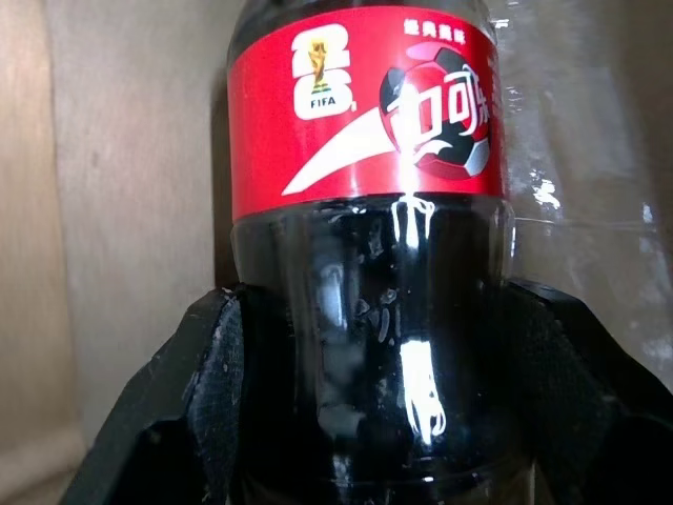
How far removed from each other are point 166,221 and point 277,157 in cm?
4.1

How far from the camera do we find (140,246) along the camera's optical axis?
0.102 meters

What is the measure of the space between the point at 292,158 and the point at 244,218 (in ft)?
0.059

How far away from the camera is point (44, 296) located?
9.0 cm

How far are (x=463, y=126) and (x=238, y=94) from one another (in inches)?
1.93

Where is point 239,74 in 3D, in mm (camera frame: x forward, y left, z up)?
(91, 20, 39)

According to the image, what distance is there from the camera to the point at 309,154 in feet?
0.261

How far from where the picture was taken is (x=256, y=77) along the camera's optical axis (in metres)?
0.086

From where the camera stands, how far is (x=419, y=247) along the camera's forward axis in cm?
7.8

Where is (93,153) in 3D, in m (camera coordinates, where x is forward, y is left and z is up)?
(0.100, 0.058, 0.024)

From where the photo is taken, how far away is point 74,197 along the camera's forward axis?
0.096m

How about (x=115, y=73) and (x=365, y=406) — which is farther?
(x=115, y=73)

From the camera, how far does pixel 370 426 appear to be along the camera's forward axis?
7.5 cm

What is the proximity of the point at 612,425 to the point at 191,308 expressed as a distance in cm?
7.2

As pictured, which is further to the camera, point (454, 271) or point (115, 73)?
point (115, 73)

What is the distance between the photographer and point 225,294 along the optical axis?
0.085m

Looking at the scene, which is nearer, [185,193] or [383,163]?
[383,163]

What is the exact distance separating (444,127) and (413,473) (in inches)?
2.54

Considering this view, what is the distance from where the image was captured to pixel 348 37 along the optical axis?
7.9 cm

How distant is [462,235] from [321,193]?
29 millimetres

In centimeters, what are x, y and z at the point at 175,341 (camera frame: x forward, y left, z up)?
(7.0, 2.7, -1.5)
